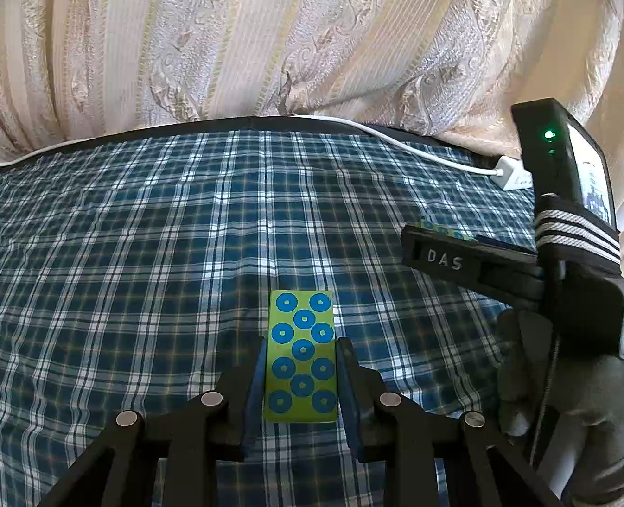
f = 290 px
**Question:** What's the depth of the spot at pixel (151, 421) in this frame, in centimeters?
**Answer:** The camera is 6.1 centimeters from the spot at pixel (151, 421).

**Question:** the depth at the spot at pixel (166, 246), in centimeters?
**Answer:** 18.9 centimeters from the camera.

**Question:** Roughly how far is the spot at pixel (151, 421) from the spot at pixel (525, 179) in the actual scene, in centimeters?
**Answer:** The distance is about 49.9 centimeters.

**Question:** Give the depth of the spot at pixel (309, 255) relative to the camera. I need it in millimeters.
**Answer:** 202 millimeters, roughly.

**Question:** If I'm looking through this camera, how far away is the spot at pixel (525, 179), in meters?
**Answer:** Its depth is about 0.344 meters.

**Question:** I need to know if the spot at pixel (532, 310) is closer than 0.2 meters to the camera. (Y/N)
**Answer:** Y.

